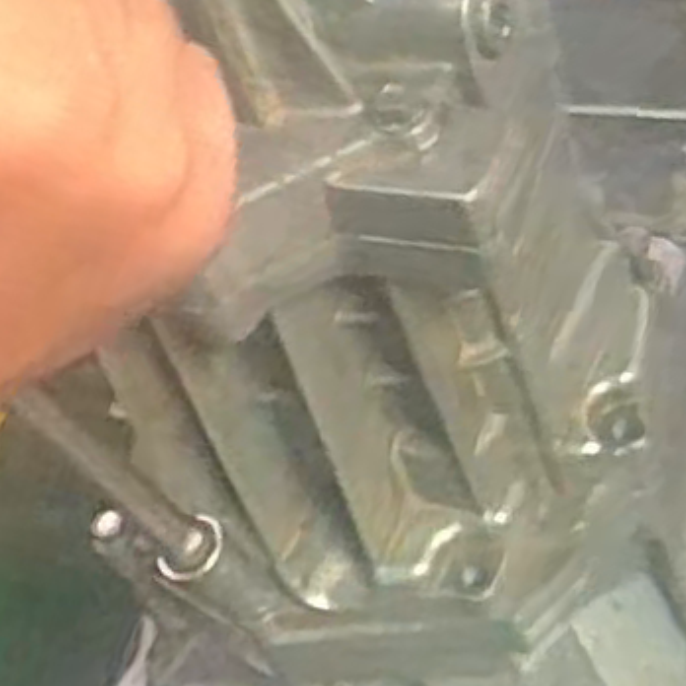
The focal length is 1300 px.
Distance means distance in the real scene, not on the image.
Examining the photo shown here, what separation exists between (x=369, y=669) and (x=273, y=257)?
0.631 feet

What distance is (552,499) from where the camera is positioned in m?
0.462

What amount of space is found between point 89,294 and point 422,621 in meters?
0.252

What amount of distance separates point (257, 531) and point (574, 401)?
0.117 m

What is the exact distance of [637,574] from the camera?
1.697 feet

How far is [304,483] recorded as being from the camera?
0.470m

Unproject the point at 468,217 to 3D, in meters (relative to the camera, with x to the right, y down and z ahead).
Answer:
(0.032, -0.032, 0.330)

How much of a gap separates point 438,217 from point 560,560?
0.557 ft

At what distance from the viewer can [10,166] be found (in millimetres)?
213

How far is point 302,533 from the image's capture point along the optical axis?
0.468 metres

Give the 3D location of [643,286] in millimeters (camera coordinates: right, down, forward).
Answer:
(116, -21, 497)

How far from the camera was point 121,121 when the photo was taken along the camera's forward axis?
221mm

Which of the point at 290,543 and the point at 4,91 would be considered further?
the point at 290,543

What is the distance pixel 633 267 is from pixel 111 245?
0.297 meters

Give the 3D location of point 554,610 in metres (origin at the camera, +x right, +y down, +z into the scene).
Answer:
(0.074, 0.092, 0.463)

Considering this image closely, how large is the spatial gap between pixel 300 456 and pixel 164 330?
88 mm

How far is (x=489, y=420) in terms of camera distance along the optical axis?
0.437 m

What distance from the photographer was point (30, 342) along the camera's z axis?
243mm

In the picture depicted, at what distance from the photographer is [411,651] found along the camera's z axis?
474 mm
